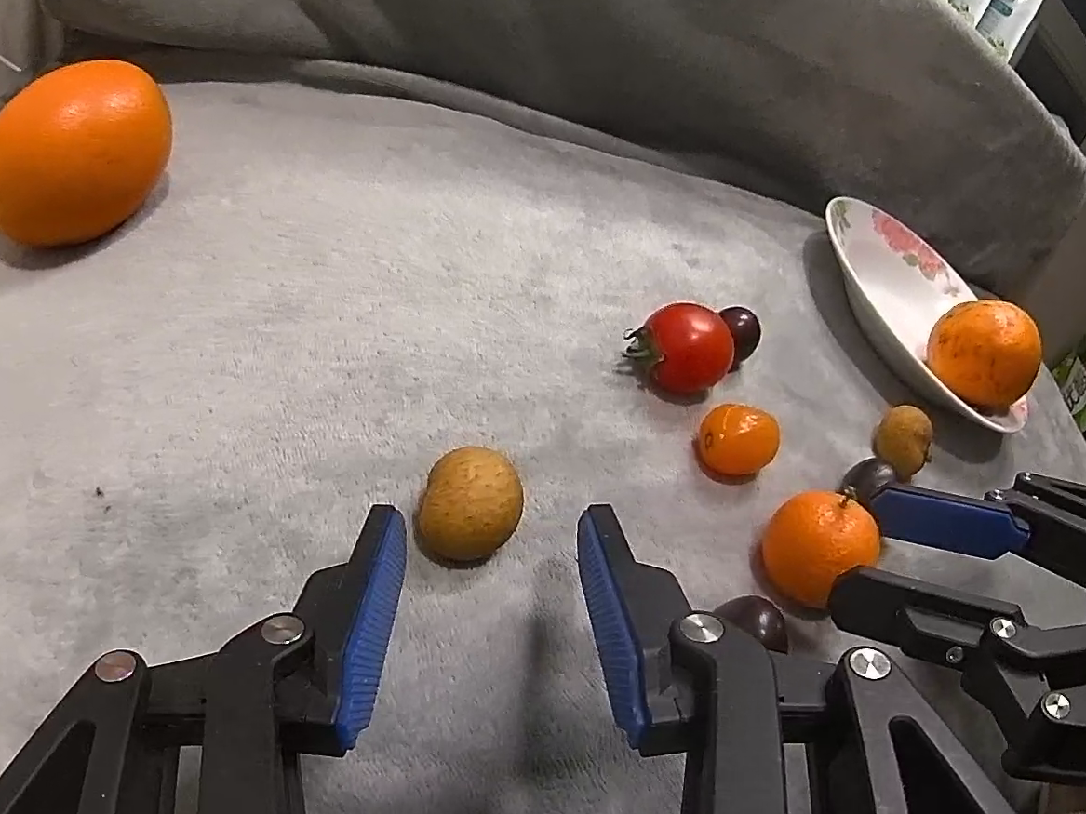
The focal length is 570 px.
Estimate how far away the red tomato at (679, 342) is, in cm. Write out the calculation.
True span ≈ 3.2 cm
Edge pixels: (651, 314), (718, 381)
Apparent span = √((718 − 651)² + (381 − 314)²) = 95 px
Distance from the camera = focal length × true span / apparent span = 570 × 3.2 / 95 = 19.2 cm
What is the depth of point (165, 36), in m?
0.215
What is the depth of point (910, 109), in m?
0.275
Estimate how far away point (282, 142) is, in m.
0.222
